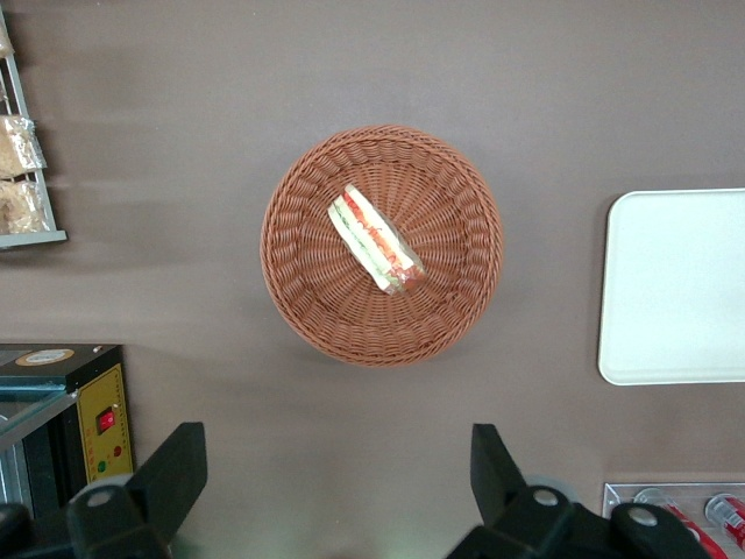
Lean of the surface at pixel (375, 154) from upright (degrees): 31
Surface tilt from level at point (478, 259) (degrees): 61
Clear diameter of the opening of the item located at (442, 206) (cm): 27.3
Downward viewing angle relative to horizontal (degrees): 80
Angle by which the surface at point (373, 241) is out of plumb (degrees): 46
